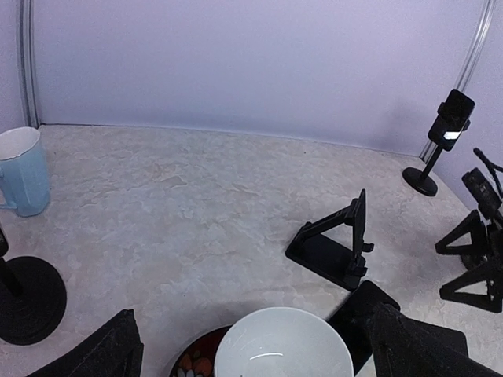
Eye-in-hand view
Q1. How far is the white bowl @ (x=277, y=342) from the end effector fingertips? Answer in meters. No need to be exact. Answer in JSON.
A1. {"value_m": 0.17}

Q2. Sideways move to line up with the black folding phone stand @ (x=341, y=265), please. Answer in meters. No need to be exact. Answer in JSON. Positive means right.
A2. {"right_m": 0.13}

Q3. If the hand keeps moving straight where it points, how far until the fingertips are level with the black folding phone stand @ (x=341, y=265)? Answer in meters. No need to be exact. Answer in JSON.
A3. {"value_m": 0.23}

